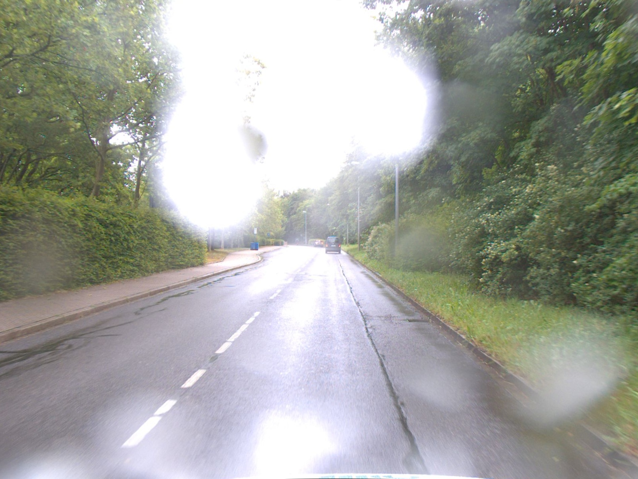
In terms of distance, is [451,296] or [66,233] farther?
[66,233]

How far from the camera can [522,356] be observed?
7328 mm

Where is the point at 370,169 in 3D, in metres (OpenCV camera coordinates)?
(4.83, -6.23, 60.43)

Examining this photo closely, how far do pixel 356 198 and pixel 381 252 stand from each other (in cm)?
3695

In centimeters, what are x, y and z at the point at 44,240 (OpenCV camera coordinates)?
(-666, 1, 1580)

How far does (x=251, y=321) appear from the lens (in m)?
11.7

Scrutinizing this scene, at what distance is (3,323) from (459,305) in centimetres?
799

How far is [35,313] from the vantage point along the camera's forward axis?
41.9 feet

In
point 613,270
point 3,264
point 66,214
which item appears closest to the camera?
point 613,270

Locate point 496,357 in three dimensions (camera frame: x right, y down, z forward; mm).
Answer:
(2238, 1420, 8058)

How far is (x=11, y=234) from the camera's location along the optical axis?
48.3 ft

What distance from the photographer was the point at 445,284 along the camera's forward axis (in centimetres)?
1644

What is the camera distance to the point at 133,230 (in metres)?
22.6

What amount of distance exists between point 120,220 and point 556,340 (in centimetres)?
1676

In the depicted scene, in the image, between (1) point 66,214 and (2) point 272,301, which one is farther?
(1) point 66,214

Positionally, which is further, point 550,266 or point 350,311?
point 350,311

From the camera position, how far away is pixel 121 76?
1652 centimetres

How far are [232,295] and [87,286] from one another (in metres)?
4.56

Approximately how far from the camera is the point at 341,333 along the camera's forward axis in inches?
415

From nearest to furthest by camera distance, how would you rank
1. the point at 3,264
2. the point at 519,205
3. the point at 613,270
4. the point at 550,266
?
the point at 613,270, the point at 550,266, the point at 519,205, the point at 3,264

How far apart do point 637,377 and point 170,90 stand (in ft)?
68.3

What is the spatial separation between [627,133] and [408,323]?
4959 mm

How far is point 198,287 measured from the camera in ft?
69.4
